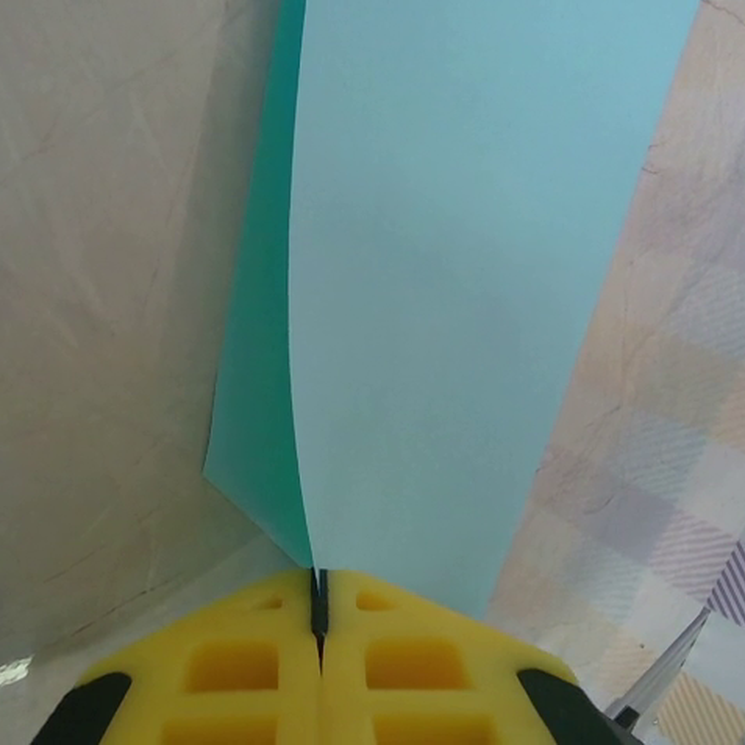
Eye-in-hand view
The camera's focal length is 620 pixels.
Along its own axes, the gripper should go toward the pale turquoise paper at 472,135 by 2.4 centimeters right and 6.4 centimeters up.
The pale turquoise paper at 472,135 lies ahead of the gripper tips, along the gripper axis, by 3.4 centimeters.
